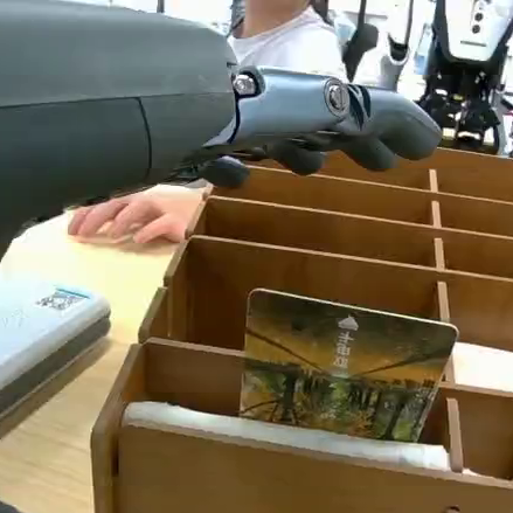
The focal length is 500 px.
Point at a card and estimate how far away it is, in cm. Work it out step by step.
Pixel: (344, 361)
Endpoints: (246, 351), (435, 387)
Span in the image = sqrt((435 - 246)^2 + (387 - 351)^2) = 192 px
True span: about 4.9 cm
Distance = focal length * true span / span in the image = 500 * 4.9 / 192 = 12.8 cm
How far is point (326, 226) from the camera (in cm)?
20.7
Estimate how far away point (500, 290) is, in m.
0.184
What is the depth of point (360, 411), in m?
0.134
